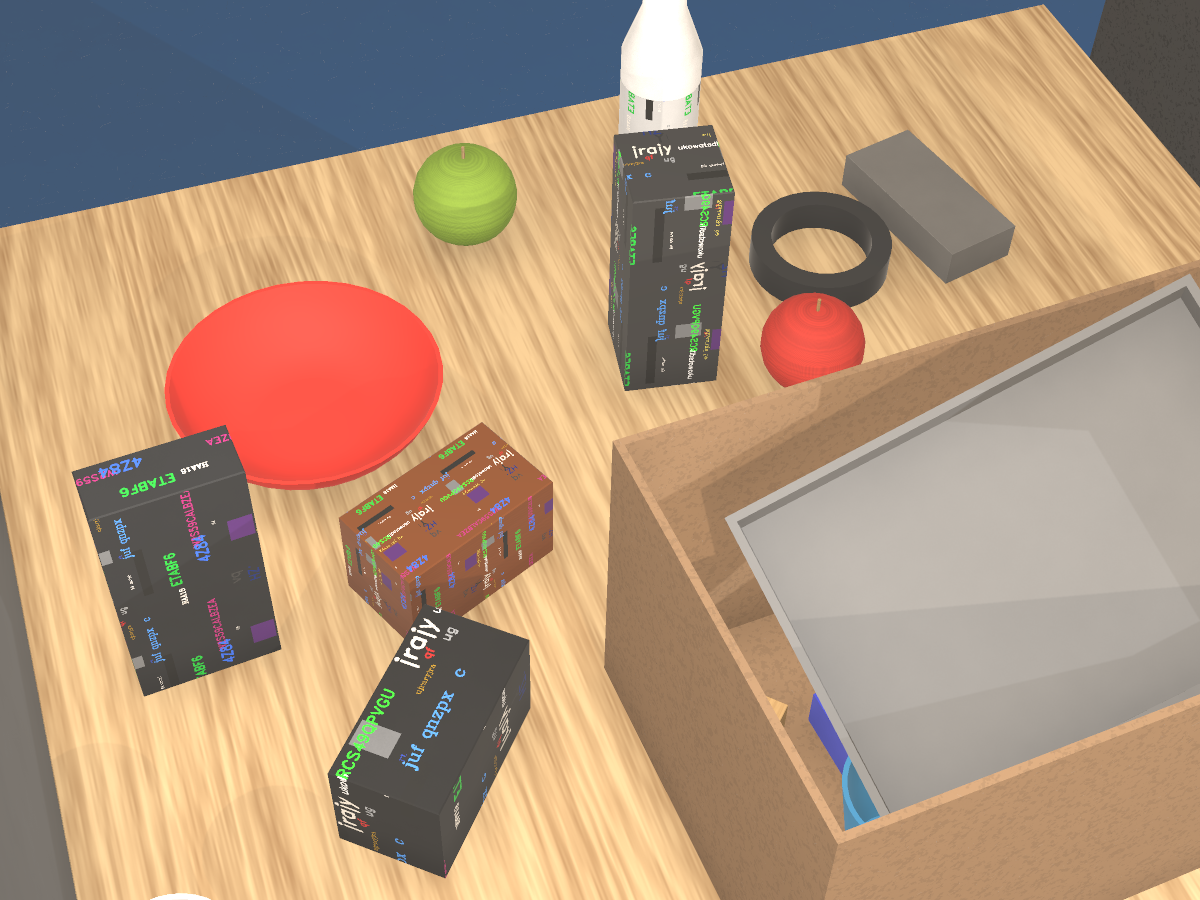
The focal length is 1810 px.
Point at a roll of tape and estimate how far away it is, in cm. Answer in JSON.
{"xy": [825, 217], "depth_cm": 140.0}
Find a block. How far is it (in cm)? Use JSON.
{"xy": [928, 206], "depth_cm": 138.2}
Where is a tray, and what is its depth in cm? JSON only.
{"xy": [1002, 559], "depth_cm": 98.8}
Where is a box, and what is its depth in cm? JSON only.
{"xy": [668, 255], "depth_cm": 119.8}
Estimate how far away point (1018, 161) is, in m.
1.465
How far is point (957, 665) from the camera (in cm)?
98.2
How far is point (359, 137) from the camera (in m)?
2.612
